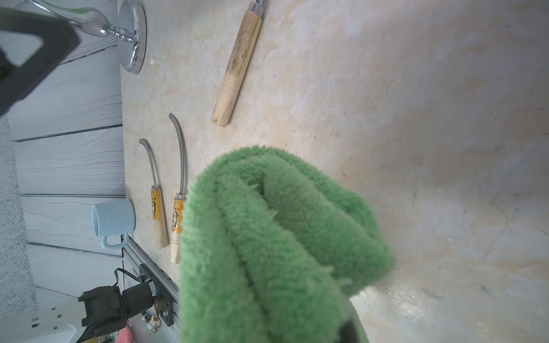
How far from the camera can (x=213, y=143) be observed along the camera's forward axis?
308 millimetres

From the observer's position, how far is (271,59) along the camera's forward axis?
22.2 cm

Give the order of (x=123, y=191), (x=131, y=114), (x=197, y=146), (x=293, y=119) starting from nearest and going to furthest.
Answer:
(x=293, y=119), (x=197, y=146), (x=131, y=114), (x=123, y=191)

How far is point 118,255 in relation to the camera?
0.666m

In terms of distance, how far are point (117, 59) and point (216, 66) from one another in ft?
1.672

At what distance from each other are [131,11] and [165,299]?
1.977 ft

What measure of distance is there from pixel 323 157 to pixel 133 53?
20.34 inches

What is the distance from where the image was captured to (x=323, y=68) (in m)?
0.184

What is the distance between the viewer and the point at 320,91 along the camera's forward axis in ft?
0.617

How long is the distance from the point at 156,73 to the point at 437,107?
0.499 metres

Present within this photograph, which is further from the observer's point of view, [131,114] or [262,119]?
[131,114]

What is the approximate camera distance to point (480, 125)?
4.81 inches

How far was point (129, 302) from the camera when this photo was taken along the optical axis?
43.1cm

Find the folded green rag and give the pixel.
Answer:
[268, 237]

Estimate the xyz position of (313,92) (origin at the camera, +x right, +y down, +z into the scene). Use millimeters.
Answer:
(43, -84, 192)

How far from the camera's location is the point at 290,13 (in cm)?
20.2

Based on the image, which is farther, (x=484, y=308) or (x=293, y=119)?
(x=293, y=119)

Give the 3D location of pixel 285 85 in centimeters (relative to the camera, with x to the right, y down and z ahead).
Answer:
(1.6, -10.0, 21.3)
